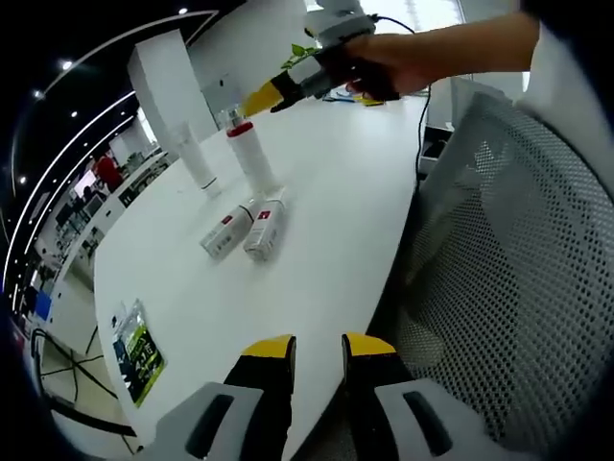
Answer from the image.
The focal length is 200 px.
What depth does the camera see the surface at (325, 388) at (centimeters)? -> Roughly 13.5 centimeters.
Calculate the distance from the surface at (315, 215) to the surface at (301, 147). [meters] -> Approximately 0.266 meters.
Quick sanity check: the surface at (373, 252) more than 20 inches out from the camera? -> no
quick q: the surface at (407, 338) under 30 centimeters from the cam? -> yes
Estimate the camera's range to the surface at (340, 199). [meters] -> The camera is 0.285 meters from the surface at (340, 199).
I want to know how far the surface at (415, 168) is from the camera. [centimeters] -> Maybe 29.6 centimeters.
